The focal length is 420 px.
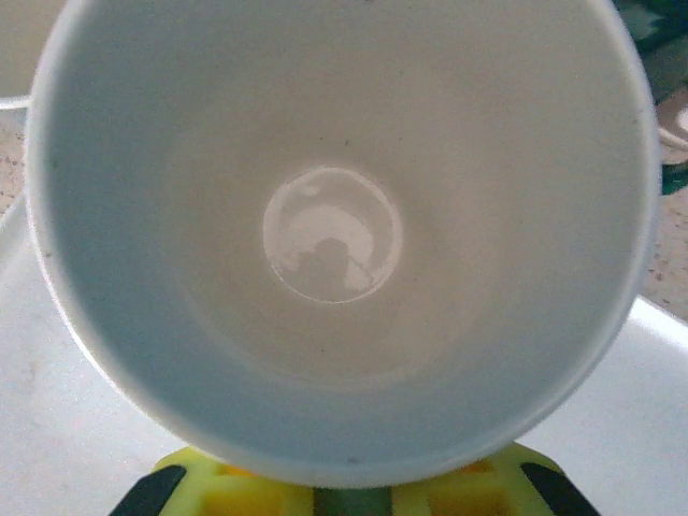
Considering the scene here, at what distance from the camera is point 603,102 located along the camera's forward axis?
61 mm

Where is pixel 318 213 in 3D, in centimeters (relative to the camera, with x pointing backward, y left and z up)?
(-15.0, 1.0, 1.7)

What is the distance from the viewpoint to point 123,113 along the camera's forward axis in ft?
0.211

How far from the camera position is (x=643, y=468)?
18.9cm

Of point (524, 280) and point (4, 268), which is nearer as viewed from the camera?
point (524, 280)

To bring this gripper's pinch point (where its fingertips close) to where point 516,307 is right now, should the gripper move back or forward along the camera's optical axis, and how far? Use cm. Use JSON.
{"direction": "back", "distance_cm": 2.2}

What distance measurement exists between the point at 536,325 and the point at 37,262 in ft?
0.771

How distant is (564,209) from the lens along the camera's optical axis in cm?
6.9

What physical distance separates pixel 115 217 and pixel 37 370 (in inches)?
7.57

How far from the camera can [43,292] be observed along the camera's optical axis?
0.208m

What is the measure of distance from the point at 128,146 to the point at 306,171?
0.274ft

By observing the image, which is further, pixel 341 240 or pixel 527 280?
pixel 341 240

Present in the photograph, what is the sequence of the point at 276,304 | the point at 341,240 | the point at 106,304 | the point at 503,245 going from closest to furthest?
the point at 106,304 < the point at 503,245 < the point at 276,304 < the point at 341,240

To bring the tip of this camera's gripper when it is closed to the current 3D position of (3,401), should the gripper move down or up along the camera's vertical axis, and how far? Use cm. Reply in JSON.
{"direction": "down", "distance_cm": 3.4}

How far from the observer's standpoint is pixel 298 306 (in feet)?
0.441

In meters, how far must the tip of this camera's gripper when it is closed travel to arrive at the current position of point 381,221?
0.075

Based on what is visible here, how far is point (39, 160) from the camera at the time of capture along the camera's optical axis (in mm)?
52

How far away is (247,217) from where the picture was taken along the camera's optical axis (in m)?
0.127

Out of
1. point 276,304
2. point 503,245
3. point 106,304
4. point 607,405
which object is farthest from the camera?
point 607,405

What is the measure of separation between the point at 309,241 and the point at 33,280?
0.511ft

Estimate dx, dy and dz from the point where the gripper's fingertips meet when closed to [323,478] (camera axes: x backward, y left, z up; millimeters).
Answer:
(45, 4, 10)

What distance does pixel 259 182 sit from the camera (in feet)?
0.410

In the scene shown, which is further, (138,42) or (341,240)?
(341,240)

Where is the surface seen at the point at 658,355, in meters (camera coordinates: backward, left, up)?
(-0.192, -0.144, -0.043)

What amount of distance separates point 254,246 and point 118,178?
70 millimetres

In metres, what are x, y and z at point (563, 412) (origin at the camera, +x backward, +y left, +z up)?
(-0.192, -0.101, -0.069)
